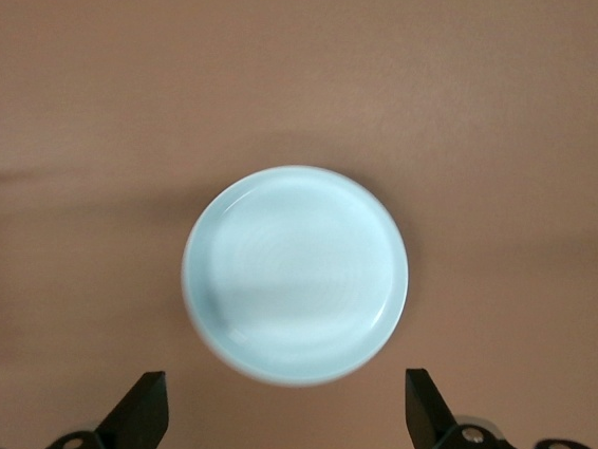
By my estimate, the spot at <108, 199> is 35.3 cm from the camera.
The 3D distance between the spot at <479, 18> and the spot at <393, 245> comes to 18.6 cm.
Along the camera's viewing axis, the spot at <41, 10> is 33.0 cm out.
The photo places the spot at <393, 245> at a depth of 33.3 cm.
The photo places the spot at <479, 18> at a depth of 30.5 cm.
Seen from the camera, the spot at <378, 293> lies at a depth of 34.4 cm.
